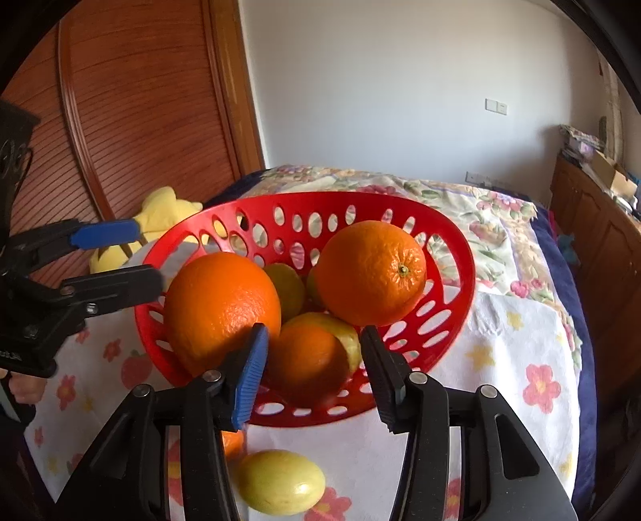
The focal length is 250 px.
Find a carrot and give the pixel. Can't see any carrot
Point to the yellow plush toy. [168, 209]
Please report the distance between the lens and point [386, 213]. Use cm. Roughly is fine. 23
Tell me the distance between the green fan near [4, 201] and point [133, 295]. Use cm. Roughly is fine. Not visible
is there a red perforated basket here
Reply YES or NO. YES
